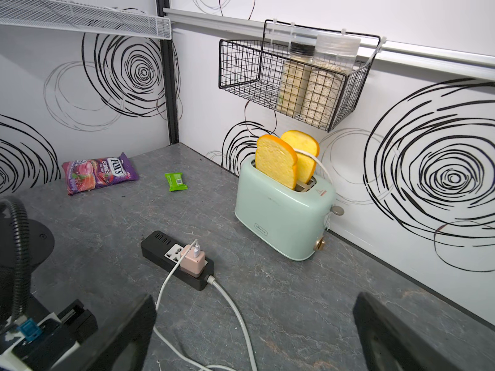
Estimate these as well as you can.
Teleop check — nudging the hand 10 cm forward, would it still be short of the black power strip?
Yes
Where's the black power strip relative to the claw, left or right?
Left
